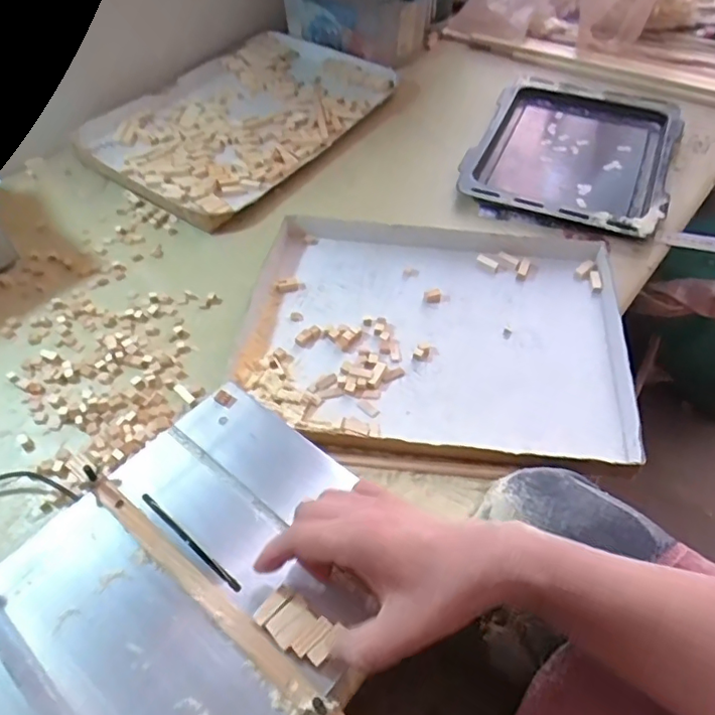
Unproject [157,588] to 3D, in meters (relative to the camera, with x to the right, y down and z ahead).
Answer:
(-0.134, 0.155, 0.382)

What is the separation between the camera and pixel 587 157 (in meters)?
0.846

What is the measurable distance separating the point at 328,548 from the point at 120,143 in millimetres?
762

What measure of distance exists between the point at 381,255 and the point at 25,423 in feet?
1.419

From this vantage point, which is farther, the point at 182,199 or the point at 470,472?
the point at 182,199

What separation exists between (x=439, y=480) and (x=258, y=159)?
55.8cm

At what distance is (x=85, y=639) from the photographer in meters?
0.359

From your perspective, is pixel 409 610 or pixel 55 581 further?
pixel 55 581

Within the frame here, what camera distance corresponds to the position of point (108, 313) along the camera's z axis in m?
0.661

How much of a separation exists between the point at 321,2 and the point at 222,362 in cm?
73.6

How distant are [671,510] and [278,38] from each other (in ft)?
3.978

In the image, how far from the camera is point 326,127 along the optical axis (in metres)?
0.883

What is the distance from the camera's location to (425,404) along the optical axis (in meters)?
0.569

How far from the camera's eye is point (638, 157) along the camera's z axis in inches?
32.50

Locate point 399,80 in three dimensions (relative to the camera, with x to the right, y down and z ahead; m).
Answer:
(0.072, -0.480, 0.984)

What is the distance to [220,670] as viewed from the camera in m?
0.351

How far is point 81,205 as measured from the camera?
2.629 ft

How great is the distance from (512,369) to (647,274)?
23.9cm

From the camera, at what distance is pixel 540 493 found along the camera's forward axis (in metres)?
0.409

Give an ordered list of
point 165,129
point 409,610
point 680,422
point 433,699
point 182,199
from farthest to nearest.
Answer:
1. point 680,422
2. point 165,129
3. point 182,199
4. point 433,699
5. point 409,610

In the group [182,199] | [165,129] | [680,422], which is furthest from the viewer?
[680,422]

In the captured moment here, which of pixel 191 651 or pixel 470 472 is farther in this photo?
pixel 470 472

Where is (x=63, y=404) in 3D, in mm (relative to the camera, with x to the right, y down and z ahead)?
(-300, 48, 582)
